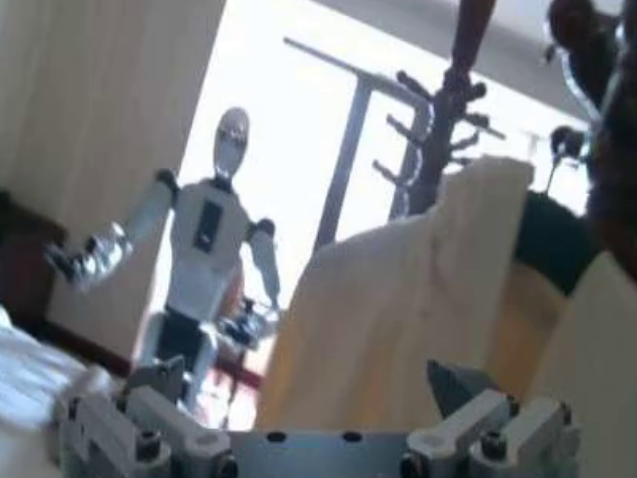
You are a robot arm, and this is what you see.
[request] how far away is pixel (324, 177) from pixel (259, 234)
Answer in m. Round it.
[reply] It comes to 2.8 metres.
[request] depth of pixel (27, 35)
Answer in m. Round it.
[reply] Looks like 3.3 metres.
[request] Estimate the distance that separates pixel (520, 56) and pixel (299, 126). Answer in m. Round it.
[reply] Somewhere around 1.9 metres.
